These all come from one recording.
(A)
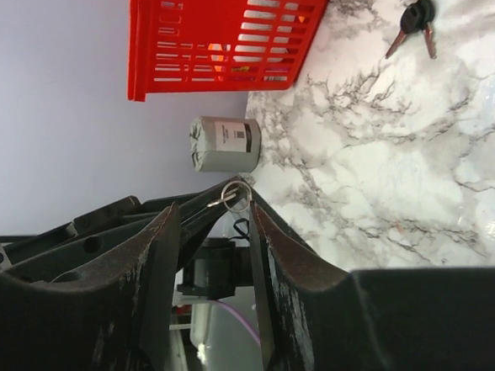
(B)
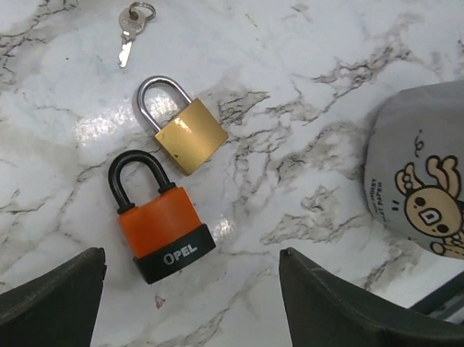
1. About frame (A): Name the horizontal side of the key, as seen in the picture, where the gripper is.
left
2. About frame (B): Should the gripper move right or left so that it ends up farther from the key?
right
